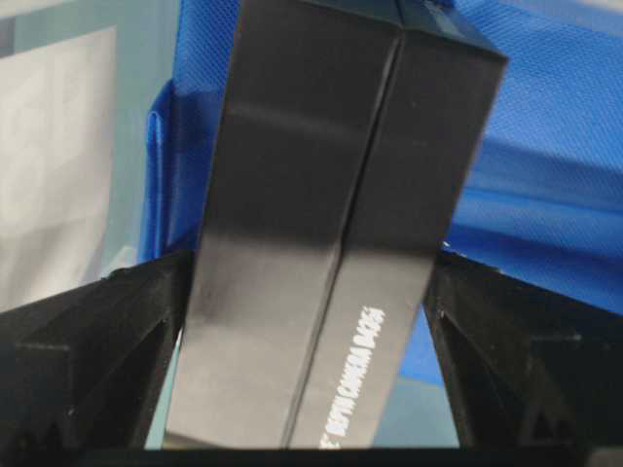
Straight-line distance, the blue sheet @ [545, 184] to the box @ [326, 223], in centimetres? around 11.9 centimetres
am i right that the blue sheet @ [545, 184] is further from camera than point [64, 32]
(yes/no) yes
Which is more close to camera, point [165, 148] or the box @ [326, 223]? the box @ [326, 223]
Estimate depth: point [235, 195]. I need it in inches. around 5.2 inches
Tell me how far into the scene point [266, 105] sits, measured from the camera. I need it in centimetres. around 12.2 centimetres
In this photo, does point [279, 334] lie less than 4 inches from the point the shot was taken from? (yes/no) no
